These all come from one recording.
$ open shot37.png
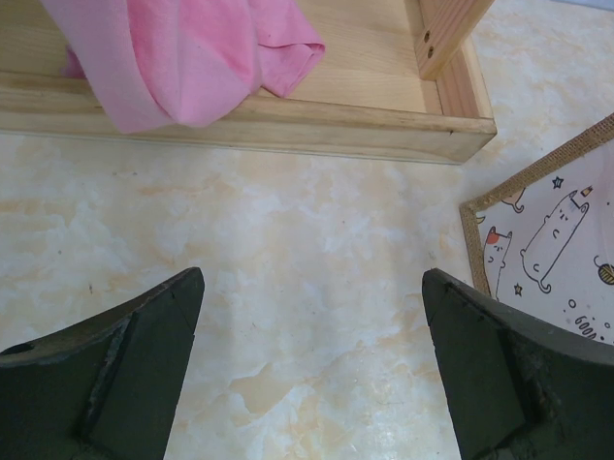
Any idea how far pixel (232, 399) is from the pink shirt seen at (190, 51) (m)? 0.231m
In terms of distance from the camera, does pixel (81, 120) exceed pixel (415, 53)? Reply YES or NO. NO
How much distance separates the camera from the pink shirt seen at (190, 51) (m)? 0.242m
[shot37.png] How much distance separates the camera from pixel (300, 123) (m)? 0.294m
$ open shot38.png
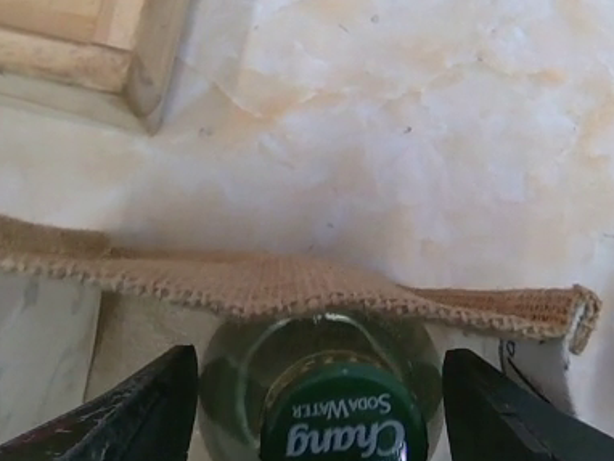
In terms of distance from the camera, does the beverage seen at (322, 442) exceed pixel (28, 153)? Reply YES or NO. NO
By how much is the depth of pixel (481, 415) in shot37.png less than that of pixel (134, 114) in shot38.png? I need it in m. 0.145m
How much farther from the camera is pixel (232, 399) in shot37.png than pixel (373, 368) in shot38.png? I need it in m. 0.156m
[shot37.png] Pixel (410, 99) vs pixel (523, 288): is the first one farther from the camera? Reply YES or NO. YES
